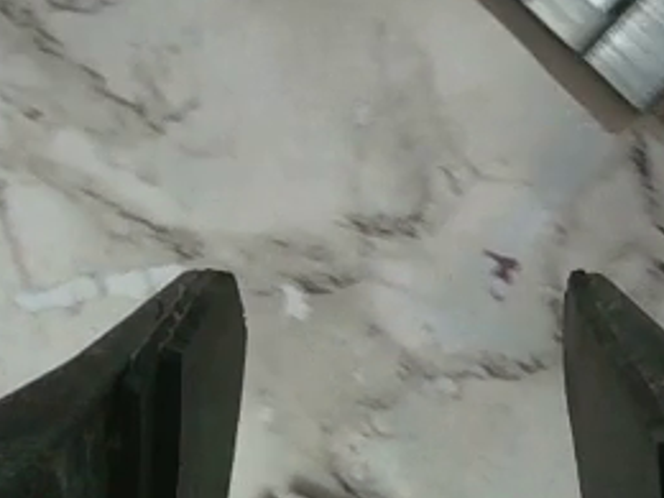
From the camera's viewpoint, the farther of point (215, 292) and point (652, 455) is point (215, 292).
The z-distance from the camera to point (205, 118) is 22.4 cm.
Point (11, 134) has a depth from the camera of 25.0 cm.
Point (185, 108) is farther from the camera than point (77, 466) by 13.8 cm.
